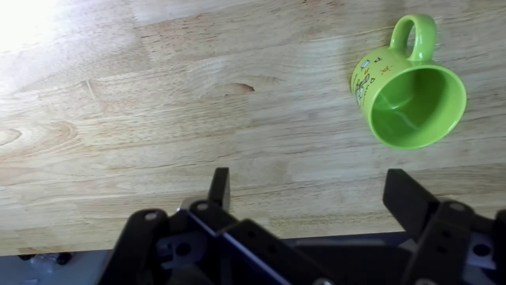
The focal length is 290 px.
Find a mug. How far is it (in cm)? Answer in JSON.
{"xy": [409, 107], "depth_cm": 34.5}
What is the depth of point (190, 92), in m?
0.388
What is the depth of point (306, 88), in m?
0.370
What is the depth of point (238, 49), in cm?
35.3
